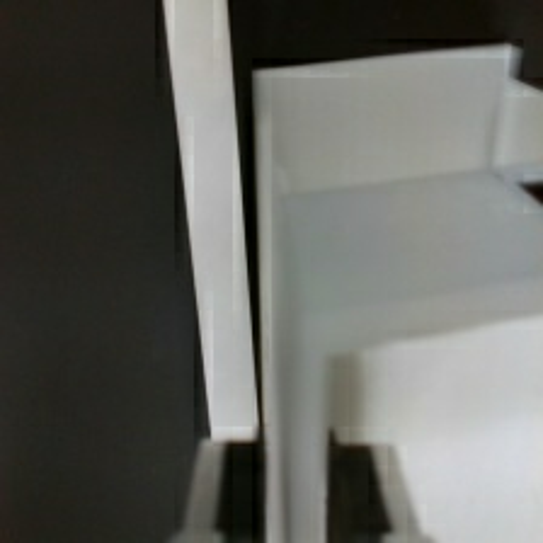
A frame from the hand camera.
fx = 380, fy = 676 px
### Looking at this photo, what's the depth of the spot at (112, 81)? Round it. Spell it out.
Six inches

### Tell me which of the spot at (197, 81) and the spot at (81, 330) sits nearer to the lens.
The spot at (197, 81)

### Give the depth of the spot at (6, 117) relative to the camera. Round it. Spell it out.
Six inches

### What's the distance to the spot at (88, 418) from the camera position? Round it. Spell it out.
Seven inches

